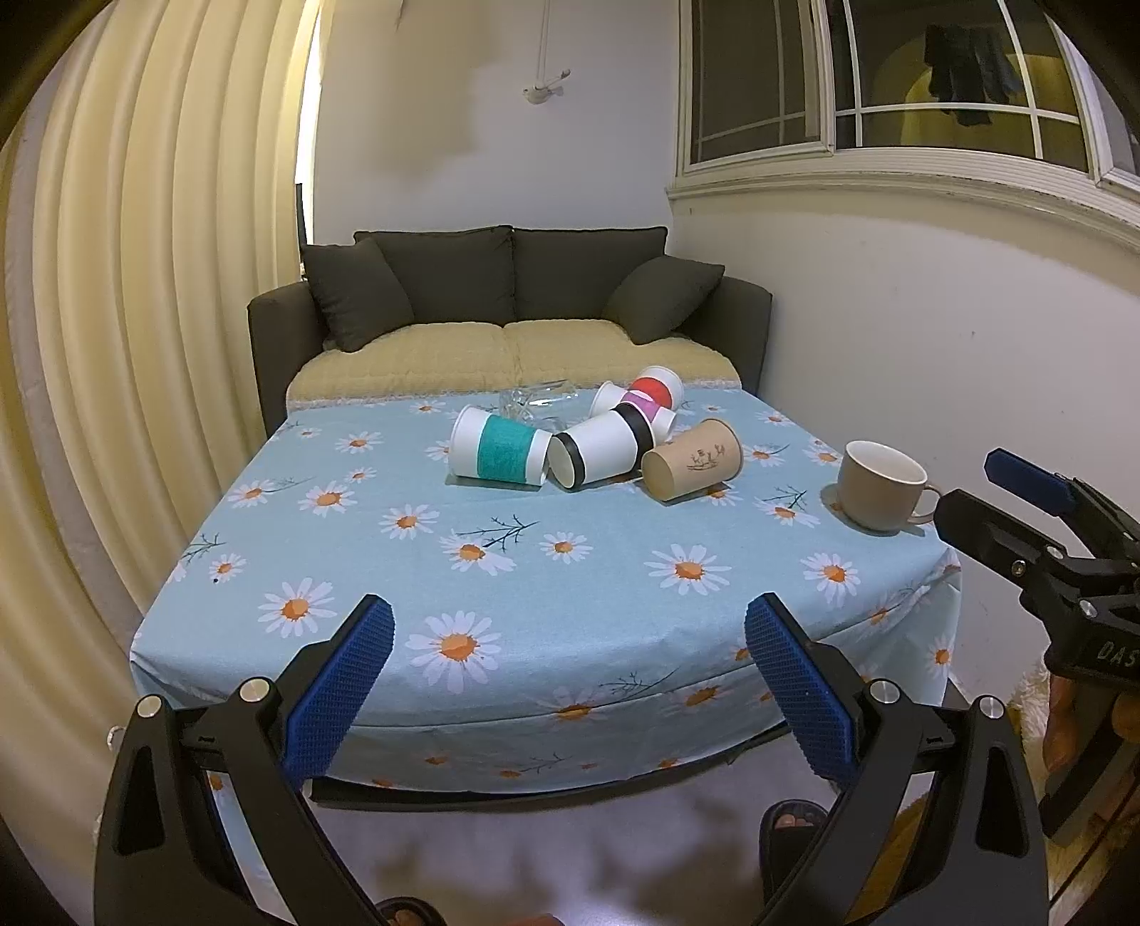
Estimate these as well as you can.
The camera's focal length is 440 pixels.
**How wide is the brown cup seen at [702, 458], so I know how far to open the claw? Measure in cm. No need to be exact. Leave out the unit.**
6

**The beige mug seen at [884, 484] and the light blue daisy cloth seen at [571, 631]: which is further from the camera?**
beige mug

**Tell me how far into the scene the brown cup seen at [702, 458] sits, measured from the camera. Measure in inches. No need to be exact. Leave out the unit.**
16

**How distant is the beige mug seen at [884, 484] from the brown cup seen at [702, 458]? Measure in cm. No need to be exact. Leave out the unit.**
19

